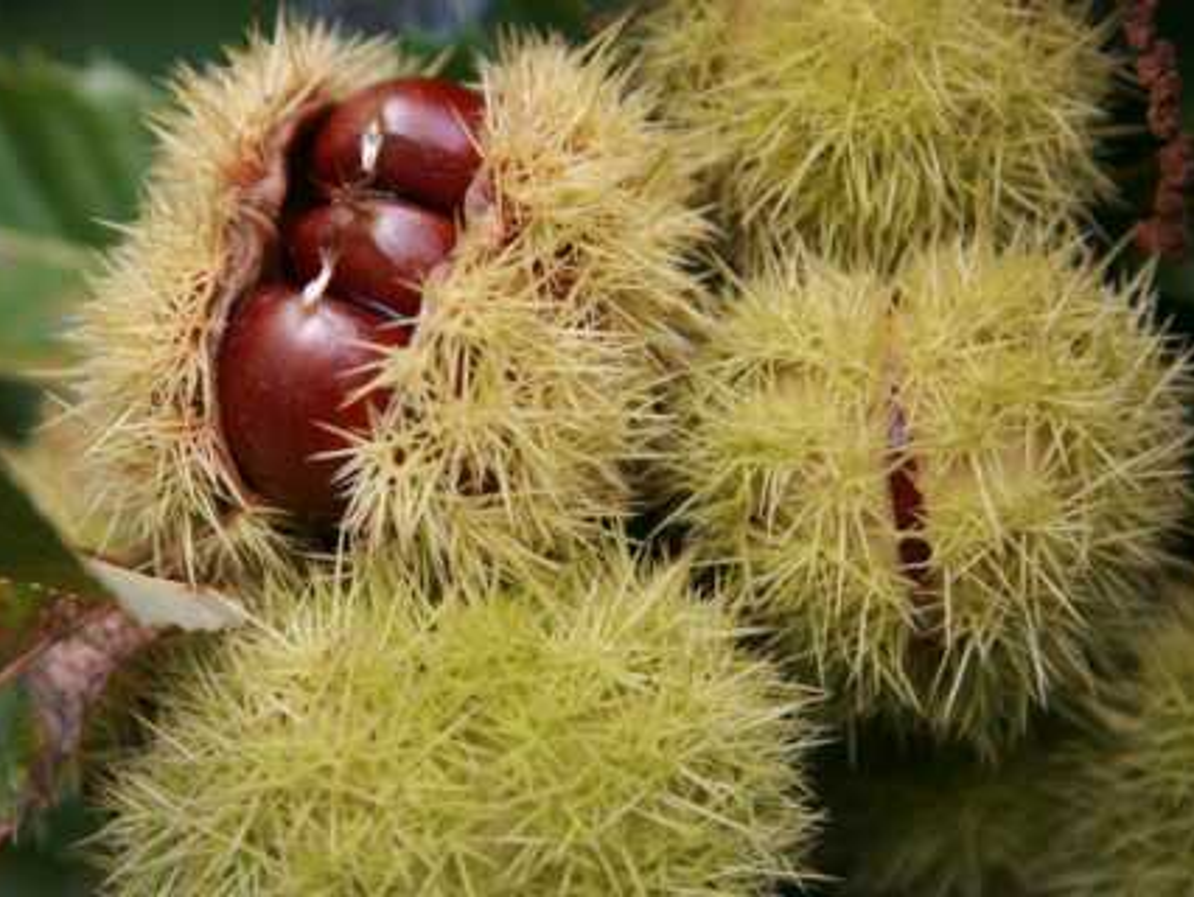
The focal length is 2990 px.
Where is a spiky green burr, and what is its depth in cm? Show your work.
Location: (477, 340)
Edges: (57, 424), (707, 234)
Size in pixels = sqrt((707 - 57)^2 + (424 - 234)^2) = 677 px
Actual size: about 6.7 cm
Depth = focal length * actual size / size in pixels = 2990 * 6.7 / 677 = 29.6 cm
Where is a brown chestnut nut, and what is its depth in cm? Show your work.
Location: (298, 391)
Edges: (287, 508), (315, 284)
Size in pixels = sqrt((315 - 287)^2 + (508 - 284)^2) = 226 px
Actual size: about 2.2 cm
Depth = focal length * actual size / size in pixels = 2990 * 2.2 / 226 = 29.1 cm
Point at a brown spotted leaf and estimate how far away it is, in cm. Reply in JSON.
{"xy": [26, 735], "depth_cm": 30.1}
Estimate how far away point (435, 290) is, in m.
0.288
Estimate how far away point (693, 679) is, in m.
0.284
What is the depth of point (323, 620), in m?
0.285
